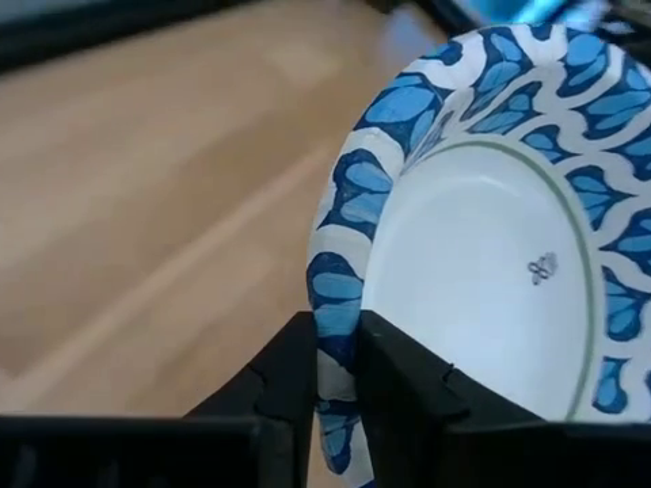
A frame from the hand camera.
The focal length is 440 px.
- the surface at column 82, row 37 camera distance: 257 mm
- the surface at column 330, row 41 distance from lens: 433 mm
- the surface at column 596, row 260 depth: 169 mm
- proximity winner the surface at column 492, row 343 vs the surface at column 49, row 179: the surface at column 492, row 343
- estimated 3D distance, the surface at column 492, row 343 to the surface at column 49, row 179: 223 mm
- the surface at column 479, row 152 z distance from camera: 150 mm
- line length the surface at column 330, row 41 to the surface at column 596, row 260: 348 mm
